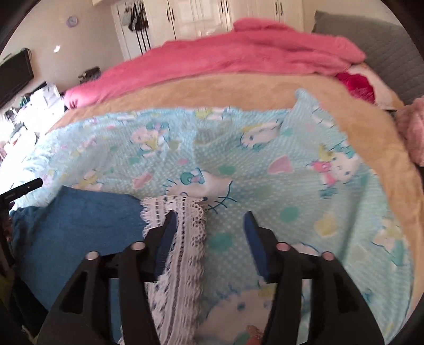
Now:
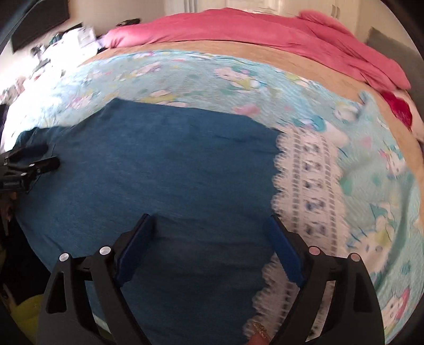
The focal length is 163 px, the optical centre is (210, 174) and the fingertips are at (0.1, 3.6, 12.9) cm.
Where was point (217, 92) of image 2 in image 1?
[126, 163]
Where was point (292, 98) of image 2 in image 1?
[190, 146]
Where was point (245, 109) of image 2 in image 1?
[142, 177]
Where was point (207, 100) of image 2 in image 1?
[116, 176]
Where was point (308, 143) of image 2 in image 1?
[168, 210]
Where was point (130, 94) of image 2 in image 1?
[73, 176]
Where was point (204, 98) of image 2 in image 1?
[114, 175]
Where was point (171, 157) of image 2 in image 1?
[86, 236]
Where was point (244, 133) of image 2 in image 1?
[124, 211]
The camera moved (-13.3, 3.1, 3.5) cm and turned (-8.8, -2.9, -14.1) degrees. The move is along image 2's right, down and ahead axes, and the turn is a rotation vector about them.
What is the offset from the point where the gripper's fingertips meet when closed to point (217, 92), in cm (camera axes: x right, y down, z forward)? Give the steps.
Same point in image 1: (126, 163)
Lens distortion: too large to triangulate
Estimated depth ≈ 22.3 cm
Right of the camera ≈ 1.0 cm
Down from the camera ≈ -12.4 cm
Offset = (right, down, depth) - fingertips = (1.0, -12.4, 22.3) - (0.1, 3.6, 12.9) = (0.9, -16.0, 9.4) cm
Between the fingers? no
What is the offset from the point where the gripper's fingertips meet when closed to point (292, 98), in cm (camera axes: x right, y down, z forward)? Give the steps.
Same point in image 1: (190, 146)
Lens distortion: too large to triangulate
Estimated depth ≈ 21.6 cm
Right of the camera ≈ 13.1 cm
Down from the camera ≈ -12.1 cm
Offset = (right, down, depth) - fingertips = (13.1, -12.1, 21.6) - (0.1, 3.6, 12.9) = (13.0, -15.7, 8.7) cm
Between the fingers? no
